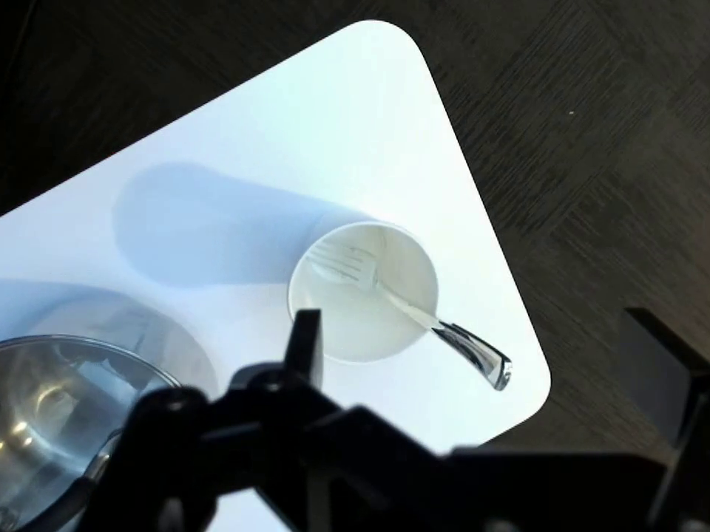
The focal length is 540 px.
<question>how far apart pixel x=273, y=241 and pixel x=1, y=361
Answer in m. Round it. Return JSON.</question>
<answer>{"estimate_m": 0.19}</answer>
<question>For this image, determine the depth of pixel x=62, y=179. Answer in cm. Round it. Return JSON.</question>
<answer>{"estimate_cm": 105}</answer>
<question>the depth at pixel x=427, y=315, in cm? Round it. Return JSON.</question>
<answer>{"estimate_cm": 43}</answer>
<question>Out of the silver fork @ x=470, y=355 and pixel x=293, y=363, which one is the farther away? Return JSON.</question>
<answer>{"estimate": "silver fork @ x=470, y=355"}</answer>
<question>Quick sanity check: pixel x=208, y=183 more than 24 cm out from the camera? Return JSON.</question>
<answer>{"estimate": true}</answer>
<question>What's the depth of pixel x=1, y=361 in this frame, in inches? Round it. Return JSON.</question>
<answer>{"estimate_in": 13}</answer>
